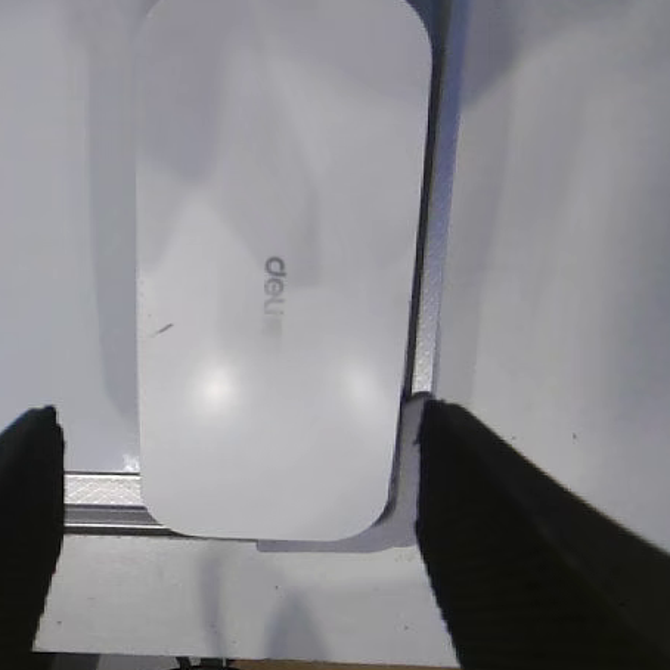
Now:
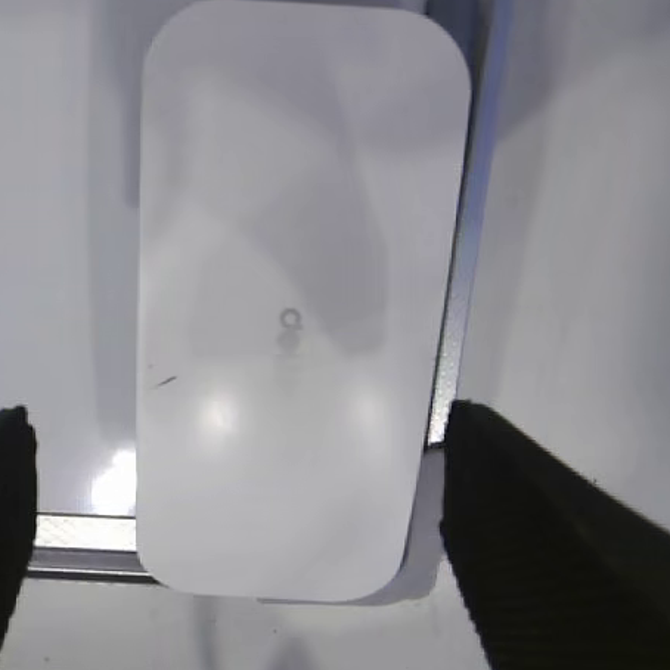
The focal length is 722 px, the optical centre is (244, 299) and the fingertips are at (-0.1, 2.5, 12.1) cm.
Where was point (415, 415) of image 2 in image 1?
[393, 359]
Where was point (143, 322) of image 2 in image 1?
[141, 273]
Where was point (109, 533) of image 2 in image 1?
[120, 489]
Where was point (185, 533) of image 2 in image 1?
[188, 476]
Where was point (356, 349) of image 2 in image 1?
[336, 302]
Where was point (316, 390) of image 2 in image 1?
[301, 338]
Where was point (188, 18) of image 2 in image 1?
[175, 1]
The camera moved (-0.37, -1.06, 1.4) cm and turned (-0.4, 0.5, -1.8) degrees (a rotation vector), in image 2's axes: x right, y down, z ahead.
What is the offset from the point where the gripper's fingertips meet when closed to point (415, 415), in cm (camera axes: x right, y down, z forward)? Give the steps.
In image 1: (393, 359)
Lens distortion: small
With the camera's turn undone = (393, 359) rotated by (0.4, -0.5, 1.8) degrees = (384, 358)
Shift in y = 358 - 415 = -57 px
Pixels from centre = 358 - 299 = 59 px
Depth = (focal length * move down - pixels from centre * move ahead) / shift = (722 * (-1.06) - 59 * 1.4) / (-57) = (-765.32 - 82.6) / (-57) = -847.92 / (-57) = 14.9 cm
Right of the camera = (x - centre x) * depth / focal length = (415 - 244) * 14.9 / 722 = 3.5 cm
Down from the camera = (y - centre y) * depth / focal length = (415 - 299) * 14.9 / 722 = 2.4 cm
From the fingertips = (right, down, depth) - fingertips = (3.5, 2.4, 14.9) - (-0.1, 2.5, 12.1) = (3.6, -0.1, 2.8) cm
Between the fingers? no
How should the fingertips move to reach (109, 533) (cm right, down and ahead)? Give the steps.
In image 1: (120, 489)
Lens distortion: small
With the camera's turn undone = (120, 489) rotated by (0.4, -0.5, 1.8) degrees = (108, 480)
Shift in y = 480 - 533 = -53 px
Pixels from centre = 480 - 299 = 181 px
Depth = (focal length * move down - pixels from centre * move ahead) / shift = (722 * (-1.06) - 181 * 1.4) / (-53) = (-765.32 - 253.4) / (-53) = -1018.72 / (-53) = 19.2 cm
Right of the camera = (x - centre x) * depth / focal length = (109 - 244) * 19.2 / 722 = -3.6 cm
Down from the camera = (y - centre y) * depth / focal length = (533 - 299) * 19.2 / 722 = 6.2 cm
From the fingertips = (right, down, depth) - fingertips = (-3.6, 6.2, 19.2) - (-0.1, 2.5, 12.1) = (-3.5, 3.7, 7.1) cm
Between the fingers? no
